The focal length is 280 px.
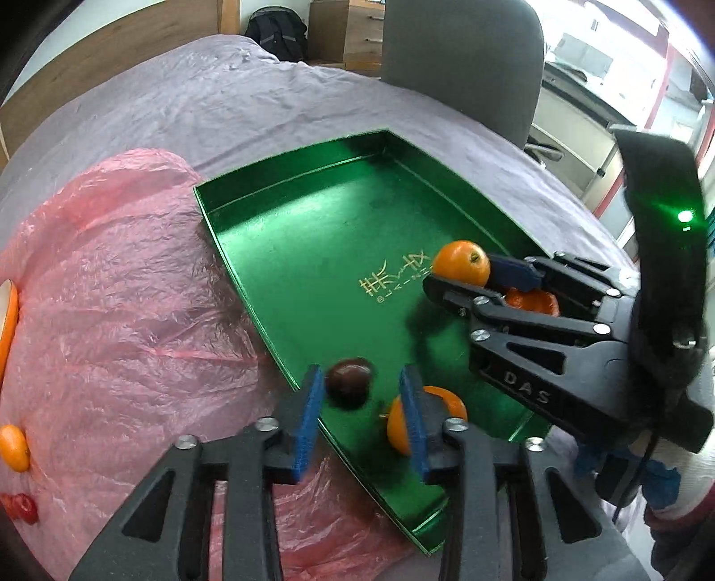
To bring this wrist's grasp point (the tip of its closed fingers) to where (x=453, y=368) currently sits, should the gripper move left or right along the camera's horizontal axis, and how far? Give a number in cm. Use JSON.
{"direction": "right", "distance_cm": 6.1}

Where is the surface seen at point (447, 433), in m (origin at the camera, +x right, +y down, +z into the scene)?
(0.026, 0.039, 0.072)

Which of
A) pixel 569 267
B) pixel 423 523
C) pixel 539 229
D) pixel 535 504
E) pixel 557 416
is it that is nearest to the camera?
pixel 535 504

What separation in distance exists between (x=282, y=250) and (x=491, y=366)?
0.535 feet

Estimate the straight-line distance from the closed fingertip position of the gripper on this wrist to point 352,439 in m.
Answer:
0.04

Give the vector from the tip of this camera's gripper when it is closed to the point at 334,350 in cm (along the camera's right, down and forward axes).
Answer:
(-1.4, -0.5, 3.2)

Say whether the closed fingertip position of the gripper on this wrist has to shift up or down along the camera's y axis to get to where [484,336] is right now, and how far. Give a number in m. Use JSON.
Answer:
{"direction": "up", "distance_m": 0.021}

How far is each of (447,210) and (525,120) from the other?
1.265 feet

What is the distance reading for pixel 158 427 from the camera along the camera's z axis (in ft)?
0.37

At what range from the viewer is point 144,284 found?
15.9 cm

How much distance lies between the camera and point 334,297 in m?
0.18

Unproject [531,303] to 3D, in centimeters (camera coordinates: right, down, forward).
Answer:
(11.3, 0.1, 15.4)

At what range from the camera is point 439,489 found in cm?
12.3

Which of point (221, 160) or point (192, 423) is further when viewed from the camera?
point (221, 160)

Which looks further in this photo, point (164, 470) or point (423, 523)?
point (423, 523)

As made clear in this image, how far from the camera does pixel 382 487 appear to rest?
0.12 meters

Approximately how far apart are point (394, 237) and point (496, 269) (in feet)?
0.29

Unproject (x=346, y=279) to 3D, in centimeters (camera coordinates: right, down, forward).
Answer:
(-0.8, -1.5, 19.0)

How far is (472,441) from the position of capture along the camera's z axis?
66 mm

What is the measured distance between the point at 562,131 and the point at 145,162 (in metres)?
1.65

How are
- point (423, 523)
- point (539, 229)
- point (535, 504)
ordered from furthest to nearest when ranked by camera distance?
point (539, 229)
point (423, 523)
point (535, 504)

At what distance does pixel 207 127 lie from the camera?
0.32m

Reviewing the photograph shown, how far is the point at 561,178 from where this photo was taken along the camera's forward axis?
104.0 cm

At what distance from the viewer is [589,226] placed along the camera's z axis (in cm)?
26.2

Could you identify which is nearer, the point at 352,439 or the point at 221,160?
the point at 352,439

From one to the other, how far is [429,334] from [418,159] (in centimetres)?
19.0

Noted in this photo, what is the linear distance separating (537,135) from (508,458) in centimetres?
162.4
